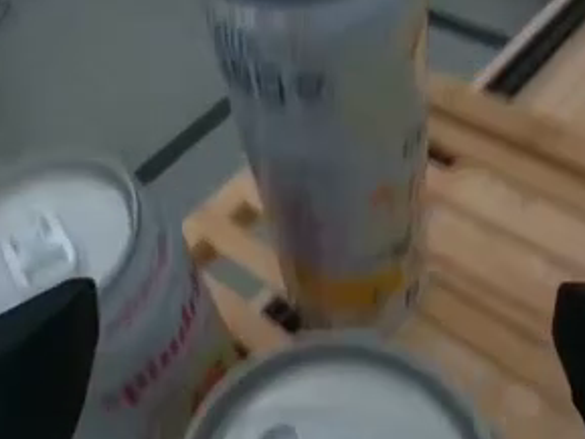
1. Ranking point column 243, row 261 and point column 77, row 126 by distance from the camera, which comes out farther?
That would be point column 77, row 126.
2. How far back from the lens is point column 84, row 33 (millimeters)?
2302 millimeters or so.
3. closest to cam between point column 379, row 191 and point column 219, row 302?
Point column 379, row 191, I think.
